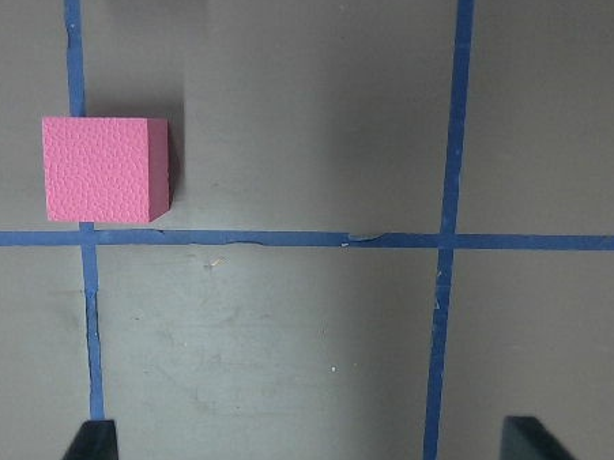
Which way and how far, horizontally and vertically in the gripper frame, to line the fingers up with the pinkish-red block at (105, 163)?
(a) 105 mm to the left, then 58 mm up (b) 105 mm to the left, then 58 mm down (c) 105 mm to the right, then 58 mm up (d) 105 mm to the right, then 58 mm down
(a)
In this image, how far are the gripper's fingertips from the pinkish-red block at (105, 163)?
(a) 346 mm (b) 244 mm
(b)
